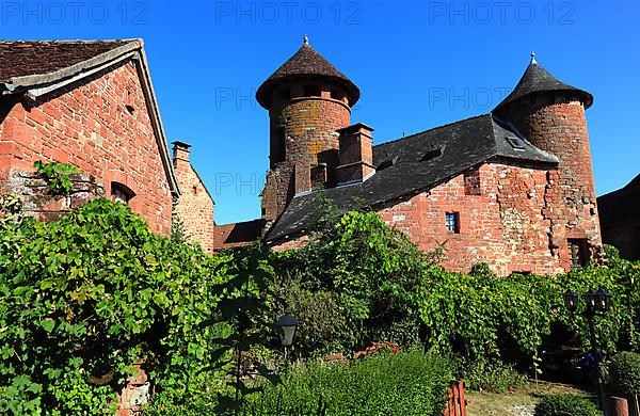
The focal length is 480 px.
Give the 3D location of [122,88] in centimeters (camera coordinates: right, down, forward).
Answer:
(-393, -238, 962)

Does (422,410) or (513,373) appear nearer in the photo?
(422,410)

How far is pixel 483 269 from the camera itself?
1781 centimetres

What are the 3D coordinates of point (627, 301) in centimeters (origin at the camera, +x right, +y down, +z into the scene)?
(842, 255, 1326)

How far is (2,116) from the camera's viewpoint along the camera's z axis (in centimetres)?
646

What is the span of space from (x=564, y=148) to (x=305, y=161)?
1181 centimetres

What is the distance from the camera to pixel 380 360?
23.5 ft

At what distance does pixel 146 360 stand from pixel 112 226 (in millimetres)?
1824

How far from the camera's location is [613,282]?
13.9m

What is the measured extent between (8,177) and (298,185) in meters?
18.5

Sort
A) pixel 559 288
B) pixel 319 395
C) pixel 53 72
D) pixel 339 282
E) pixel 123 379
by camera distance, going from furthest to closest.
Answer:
pixel 559 288 → pixel 339 282 → pixel 53 72 → pixel 123 379 → pixel 319 395

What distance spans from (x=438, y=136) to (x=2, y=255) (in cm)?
1965

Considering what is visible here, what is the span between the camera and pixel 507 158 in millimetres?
19219

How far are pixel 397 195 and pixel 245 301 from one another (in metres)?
16.2

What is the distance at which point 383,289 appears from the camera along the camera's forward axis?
10914 millimetres

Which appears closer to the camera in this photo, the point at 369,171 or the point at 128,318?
the point at 128,318

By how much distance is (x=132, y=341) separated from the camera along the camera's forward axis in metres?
5.99

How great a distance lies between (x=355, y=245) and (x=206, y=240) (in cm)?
1415

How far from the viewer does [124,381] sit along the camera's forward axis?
5852 millimetres

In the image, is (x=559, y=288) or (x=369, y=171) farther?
(x=369, y=171)

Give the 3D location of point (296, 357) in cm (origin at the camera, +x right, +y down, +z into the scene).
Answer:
(-48, 301, 973)

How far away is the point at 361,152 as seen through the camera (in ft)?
73.4

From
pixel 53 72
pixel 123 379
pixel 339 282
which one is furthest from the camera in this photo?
pixel 339 282
